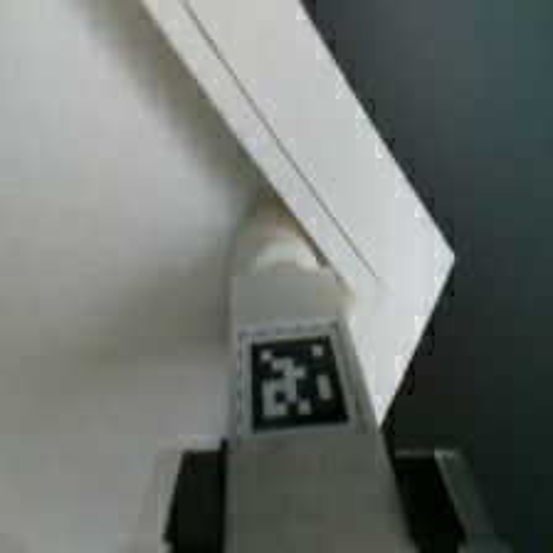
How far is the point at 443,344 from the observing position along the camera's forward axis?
180mm

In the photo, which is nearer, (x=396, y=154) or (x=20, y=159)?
(x=20, y=159)

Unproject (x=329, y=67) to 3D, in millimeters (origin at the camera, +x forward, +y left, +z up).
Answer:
(116, -15, 34)

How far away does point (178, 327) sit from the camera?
153mm

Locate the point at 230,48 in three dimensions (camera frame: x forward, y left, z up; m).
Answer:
(0.110, 0.014, 0.036)

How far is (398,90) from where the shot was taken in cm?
15.3

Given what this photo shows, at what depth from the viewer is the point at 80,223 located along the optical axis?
13.8 cm

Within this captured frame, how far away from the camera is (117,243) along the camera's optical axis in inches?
5.58

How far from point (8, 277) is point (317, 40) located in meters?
0.114

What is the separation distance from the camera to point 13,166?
12.9 cm

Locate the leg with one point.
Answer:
(302, 346)

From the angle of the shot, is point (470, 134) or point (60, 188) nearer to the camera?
point (60, 188)

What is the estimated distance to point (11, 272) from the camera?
0.136m

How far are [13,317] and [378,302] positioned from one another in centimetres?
12.9

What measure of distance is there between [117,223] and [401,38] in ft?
0.369

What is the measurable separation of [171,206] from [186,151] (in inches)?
0.50

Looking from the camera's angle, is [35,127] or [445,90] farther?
[445,90]

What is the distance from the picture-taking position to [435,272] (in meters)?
0.138
